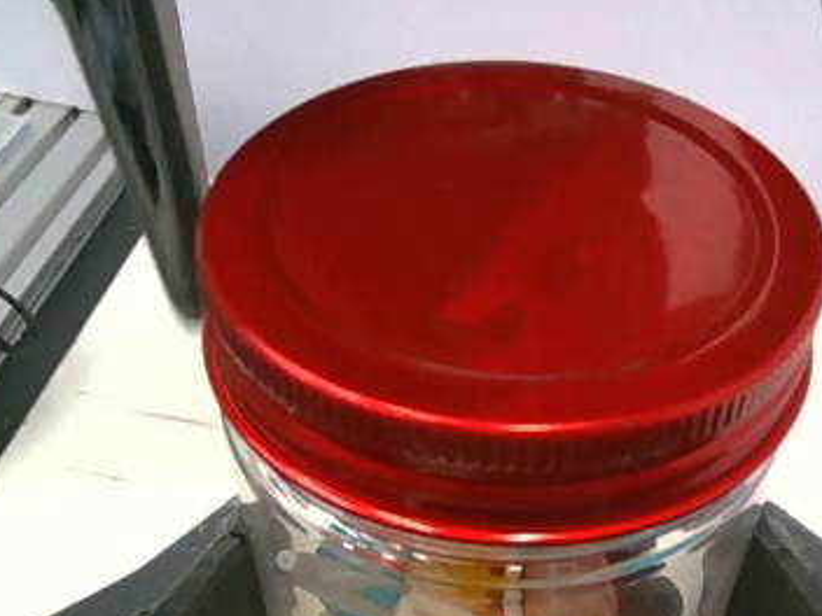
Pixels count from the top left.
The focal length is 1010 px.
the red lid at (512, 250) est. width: 6cm
